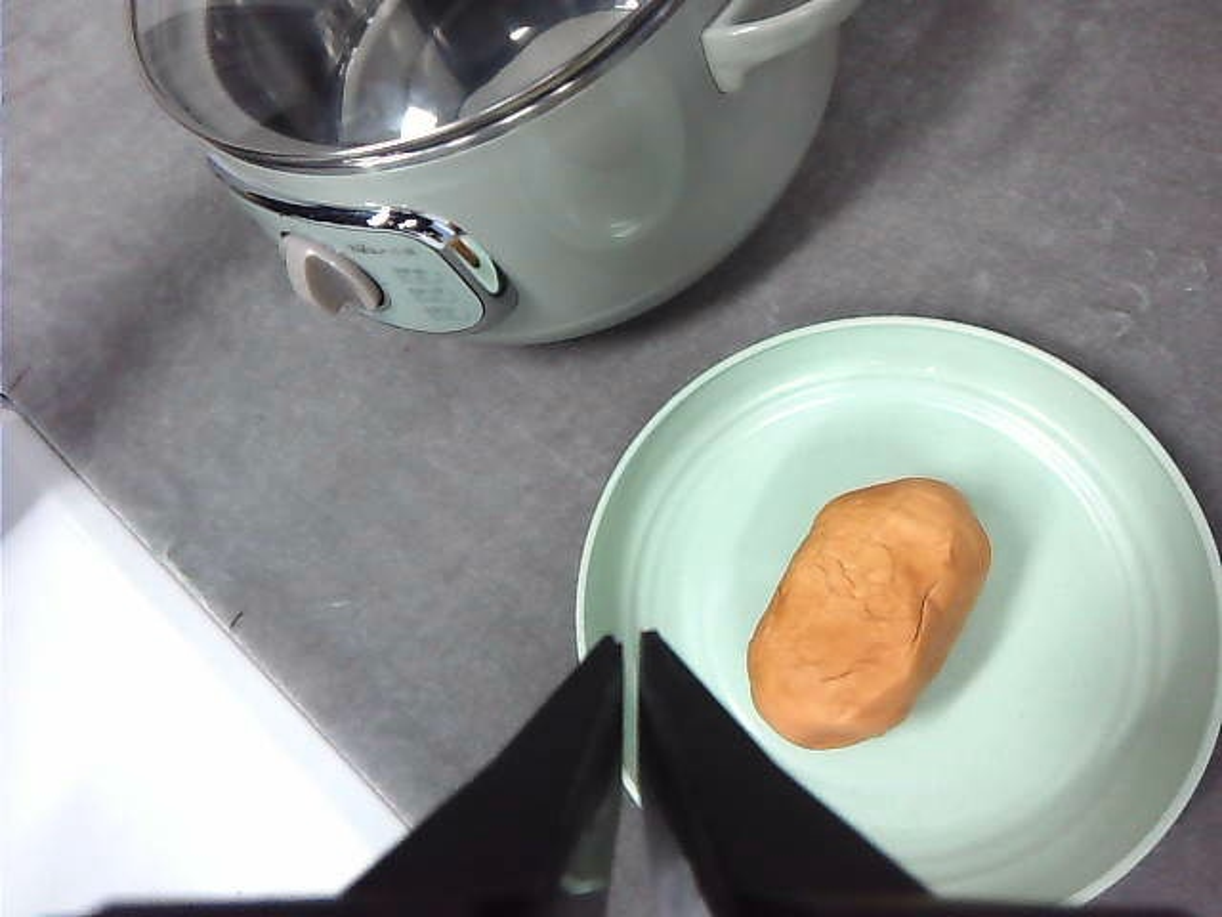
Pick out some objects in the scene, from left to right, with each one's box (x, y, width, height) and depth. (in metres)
1. light green plate: [577, 317, 645, 585]; 0.269 m
2. orange clay lump: [748, 478, 243, 271]; 0.248 m

